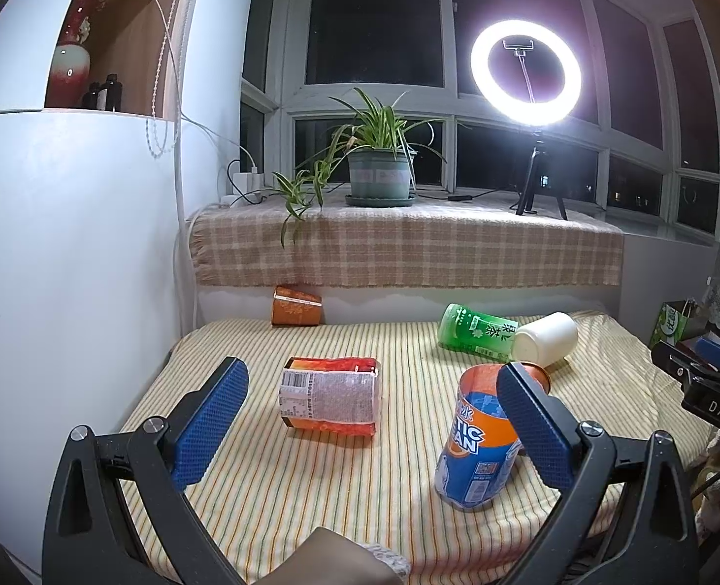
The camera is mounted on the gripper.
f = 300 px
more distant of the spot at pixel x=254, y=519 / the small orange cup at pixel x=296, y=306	the small orange cup at pixel x=296, y=306
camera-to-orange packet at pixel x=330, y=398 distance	27.1 cm
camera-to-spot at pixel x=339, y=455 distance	27.8 cm
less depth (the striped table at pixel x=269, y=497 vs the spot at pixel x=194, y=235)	the striped table at pixel x=269, y=497
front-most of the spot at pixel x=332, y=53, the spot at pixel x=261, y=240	the spot at pixel x=261, y=240
